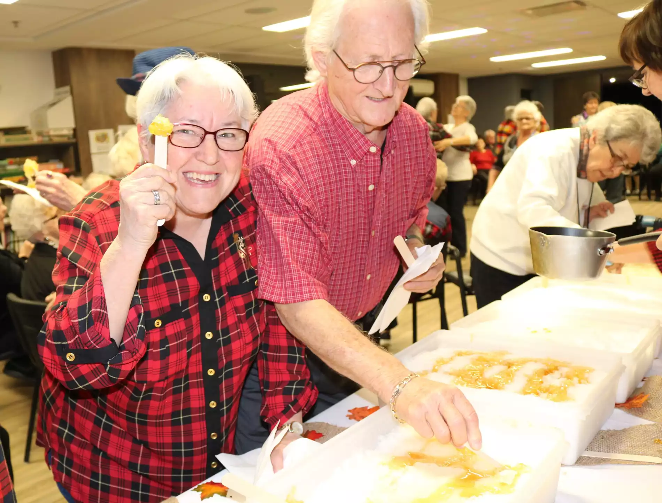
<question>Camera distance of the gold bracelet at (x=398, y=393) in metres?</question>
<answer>Roughly 1.35 meters.</answer>
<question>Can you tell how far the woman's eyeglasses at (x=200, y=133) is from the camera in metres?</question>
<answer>Roughly 1.47 meters.</answer>
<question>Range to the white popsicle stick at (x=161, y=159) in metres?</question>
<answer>Roughly 1.29 meters.</answer>
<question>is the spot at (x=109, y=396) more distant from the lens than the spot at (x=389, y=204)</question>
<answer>No.</answer>
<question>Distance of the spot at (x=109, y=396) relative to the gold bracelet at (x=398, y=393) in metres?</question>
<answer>Roughly 0.50 meters.</answer>
